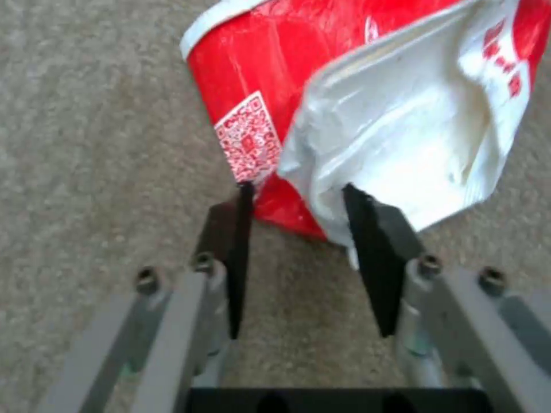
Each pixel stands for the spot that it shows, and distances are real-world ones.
Query: How far is it from the point at (488,179) over to the point at (340,214)?
Result: As the crow flies, the point at (488,179) to the point at (340,214) is 9.0 cm.
Query: Is the point at (367,242) farther from the camera than the point at (423,86), or is it the other way around?
Result: Of the point at (367,242) and the point at (423,86), the one farther from the camera is the point at (423,86).
Query: Along the viewing direction, how far away is the point at (396,258)?
Result: The z-distance from the camera to the point at (396,258) is 8.9 cm.
